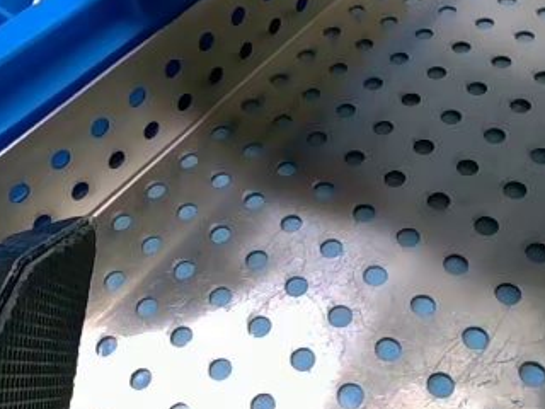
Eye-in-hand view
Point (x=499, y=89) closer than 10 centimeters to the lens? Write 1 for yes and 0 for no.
0
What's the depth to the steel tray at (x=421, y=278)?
The steel tray at (x=421, y=278) lies at roughly 17.5 centimeters from the camera.
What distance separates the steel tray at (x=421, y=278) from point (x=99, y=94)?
A string stretched from the steel tray at (x=421, y=278) to point (x=99, y=94) would measure 10.1 centimeters.
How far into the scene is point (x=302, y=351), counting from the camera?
The depth of point (x=302, y=351) is 16.8 centimeters.
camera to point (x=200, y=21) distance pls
Point (x=200, y=21) sits 20.3 centimeters from the camera.
